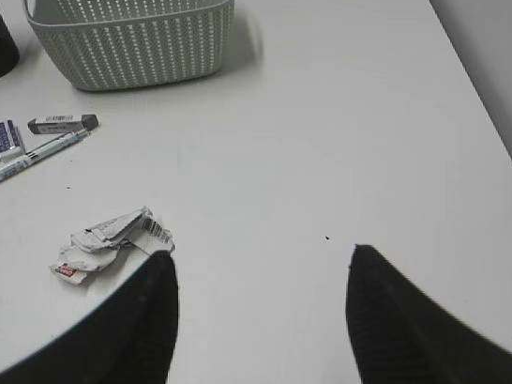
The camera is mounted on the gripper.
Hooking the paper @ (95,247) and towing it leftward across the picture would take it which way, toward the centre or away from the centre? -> away from the centre
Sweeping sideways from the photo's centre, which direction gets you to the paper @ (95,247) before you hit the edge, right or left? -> left
